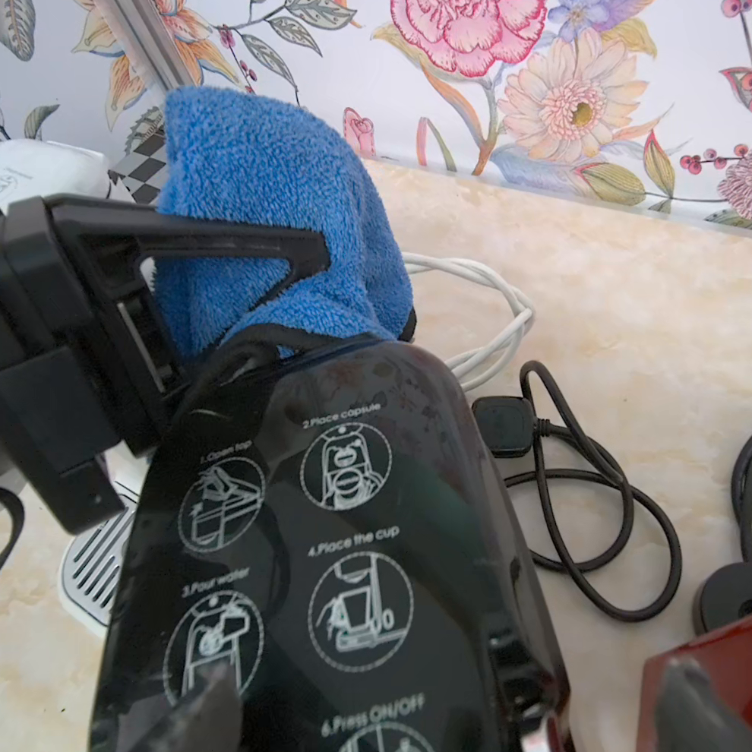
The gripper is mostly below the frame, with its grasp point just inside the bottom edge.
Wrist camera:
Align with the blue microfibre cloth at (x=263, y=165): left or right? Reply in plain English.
Confirmed: left.
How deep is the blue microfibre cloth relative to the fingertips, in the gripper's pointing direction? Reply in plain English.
The blue microfibre cloth: 12.4 centimetres.
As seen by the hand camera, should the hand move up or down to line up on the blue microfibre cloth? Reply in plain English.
Up in the wrist-cam view.
